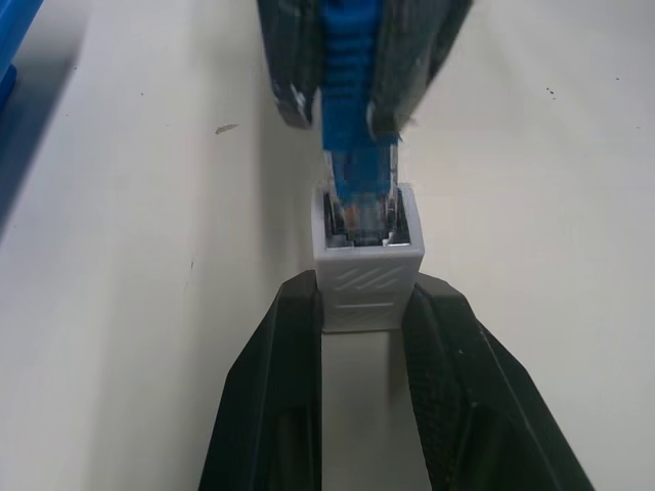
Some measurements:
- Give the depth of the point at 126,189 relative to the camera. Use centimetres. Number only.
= 12.0
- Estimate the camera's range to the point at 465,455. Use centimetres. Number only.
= 6.3
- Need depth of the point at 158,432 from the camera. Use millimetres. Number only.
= 90
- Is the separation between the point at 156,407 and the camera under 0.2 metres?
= yes
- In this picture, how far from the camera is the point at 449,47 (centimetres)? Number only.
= 5.5
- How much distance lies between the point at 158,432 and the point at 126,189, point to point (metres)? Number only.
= 0.070
